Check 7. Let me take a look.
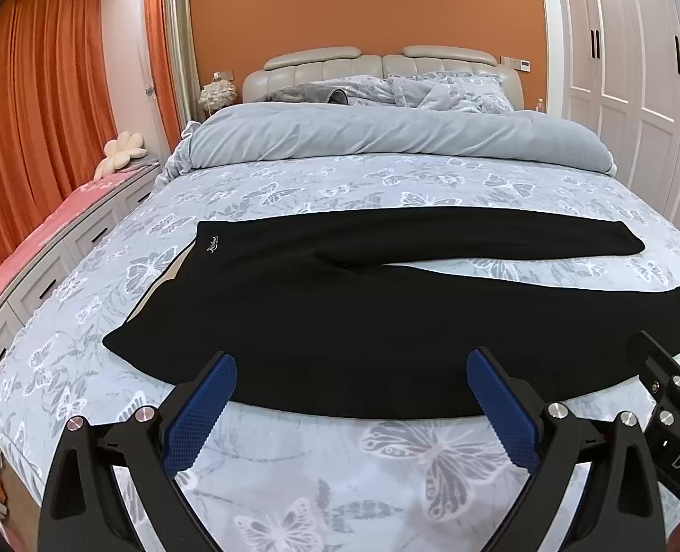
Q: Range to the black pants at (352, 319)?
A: about 32.8 centimeters
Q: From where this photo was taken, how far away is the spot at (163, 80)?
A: about 137.2 centimeters
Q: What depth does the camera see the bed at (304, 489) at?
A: about 19.2 centimeters
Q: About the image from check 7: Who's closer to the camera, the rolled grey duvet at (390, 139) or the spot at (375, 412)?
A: the spot at (375, 412)
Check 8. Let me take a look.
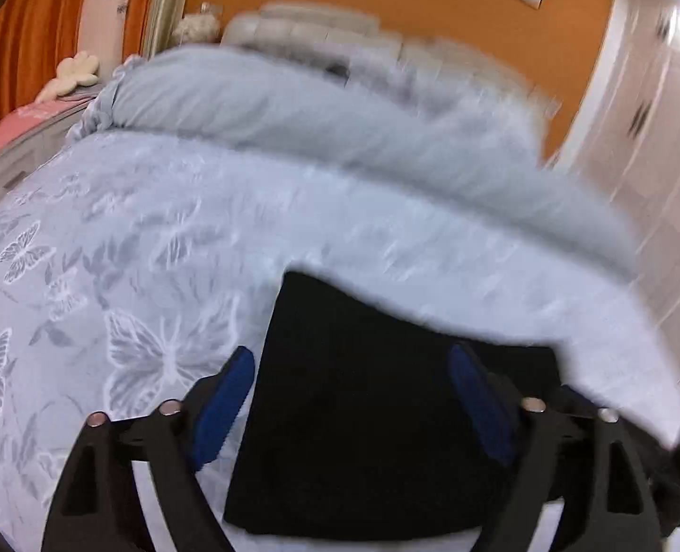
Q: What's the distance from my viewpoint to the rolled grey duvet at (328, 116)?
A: about 55.5 centimeters
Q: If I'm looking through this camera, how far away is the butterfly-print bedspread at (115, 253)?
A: about 28.4 centimeters
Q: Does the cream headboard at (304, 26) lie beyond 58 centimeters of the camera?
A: yes
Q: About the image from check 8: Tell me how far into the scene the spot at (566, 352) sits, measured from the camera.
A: about 33.8 centimeters
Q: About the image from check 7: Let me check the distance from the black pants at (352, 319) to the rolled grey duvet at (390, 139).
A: about 73.5 centimeters
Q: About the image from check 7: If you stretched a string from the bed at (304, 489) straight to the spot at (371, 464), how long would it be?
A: about 6.0 centimeters
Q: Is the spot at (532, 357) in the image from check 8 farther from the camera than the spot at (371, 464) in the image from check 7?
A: yes
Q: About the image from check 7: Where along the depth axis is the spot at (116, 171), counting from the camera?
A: about 157.0 centimeters
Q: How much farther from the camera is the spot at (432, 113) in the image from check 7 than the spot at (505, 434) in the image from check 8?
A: 77.5 centimeters
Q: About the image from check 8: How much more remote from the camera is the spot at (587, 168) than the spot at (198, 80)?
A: about 86.8 centimeters
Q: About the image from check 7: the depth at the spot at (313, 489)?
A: about 19.2 centimeters
